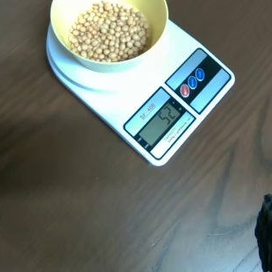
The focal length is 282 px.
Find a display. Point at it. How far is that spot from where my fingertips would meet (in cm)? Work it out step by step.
Where the fingertips would meet: pixel (126, 216), depth ≈ 9.5 cm
Display: pixel (161, 118), depth ≈ 31.6 cm
Ahead = object depth − fingertip depth = 31.6 − 9.5 = 22.1 cm
Right of the fingertips ≈ 3.8 cm
Down from the fingertips ≈ -3.2 cm
Straight-line distance = √(ahead² + right² + down²) = √(22.1² + 3.8² + (-3.2)²) = 22.7 cm
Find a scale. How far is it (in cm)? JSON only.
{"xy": [110, 104], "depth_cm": 31.4}
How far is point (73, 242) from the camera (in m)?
0.287
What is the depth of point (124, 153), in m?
0.319
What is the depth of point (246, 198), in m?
0.308
